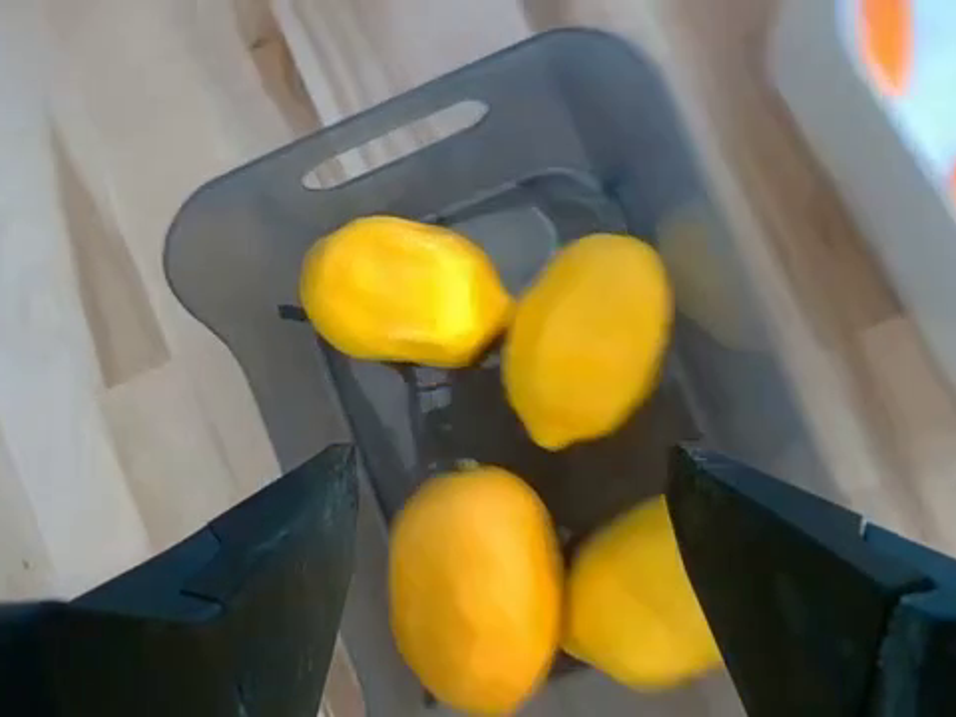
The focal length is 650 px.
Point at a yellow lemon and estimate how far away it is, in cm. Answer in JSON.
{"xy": [477, 564], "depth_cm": 18.5}
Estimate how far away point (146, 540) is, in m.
0.26
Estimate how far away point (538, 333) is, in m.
0.19
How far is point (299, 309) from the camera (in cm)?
23.5
